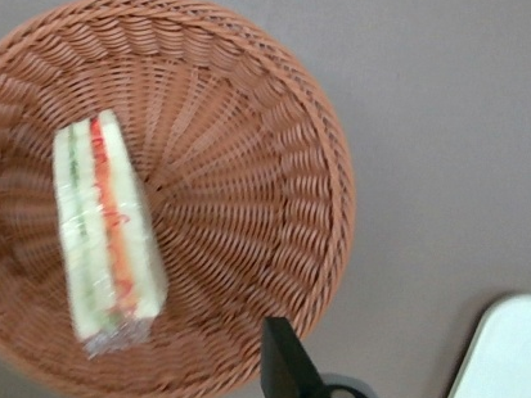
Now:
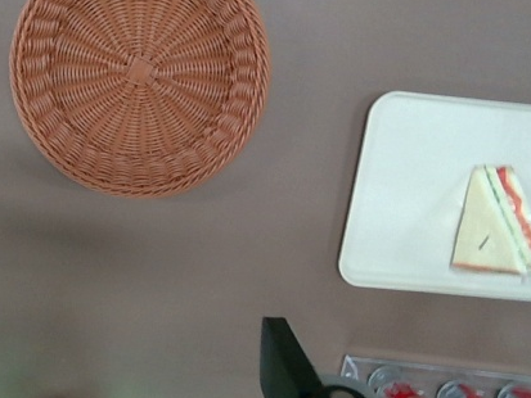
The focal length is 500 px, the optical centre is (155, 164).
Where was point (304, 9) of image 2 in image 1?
[409, 147]
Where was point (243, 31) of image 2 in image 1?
[316, 174]
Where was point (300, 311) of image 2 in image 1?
out of view
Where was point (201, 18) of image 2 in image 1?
[249, 138]
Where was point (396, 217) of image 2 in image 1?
out of view
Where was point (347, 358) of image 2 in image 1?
out of view
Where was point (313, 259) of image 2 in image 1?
out of view
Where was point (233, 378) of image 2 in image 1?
out of view
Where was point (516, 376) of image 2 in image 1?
out of view
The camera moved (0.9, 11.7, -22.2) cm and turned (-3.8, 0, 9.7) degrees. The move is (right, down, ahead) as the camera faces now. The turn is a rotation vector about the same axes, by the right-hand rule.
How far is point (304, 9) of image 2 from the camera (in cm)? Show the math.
Match in image 1: (409, 147)
Lens distortion: small
Without the rotation = (409, 147) rotated by (3.8, 0, -9.7) degrees = (402, 71)
Shift in x = 402 - 304 = 98 px
Pixels from centre = 402 - 155 = 247 px
Depth = (focal length · move right - pixels from centre · move ahead) / shift = (500 · 0.9 - 247 · (-22.2)) / 98 = (450 - (-5483.4)) / 98 = 5933.4 / 98 = 60.5 cm
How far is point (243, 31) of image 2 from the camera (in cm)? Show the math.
Match in image 1: (316, 174)
Lens distortion: small
Without the rotation = (316, 174) rotated by (3.8, 0, -9.7) degrees = (313, 114)
Shift in y = 114 - 31 = 83 px
Pixels from centre = 114 - 164 = -50 px
Depth = (focal length · move down - pixels from centre · move ahead) / shift = (500 · 11.7 - (-50) · (-22.2)) / 83 = (5850 - 1110) / 83 = 4740 / 83 = 57.1 cm
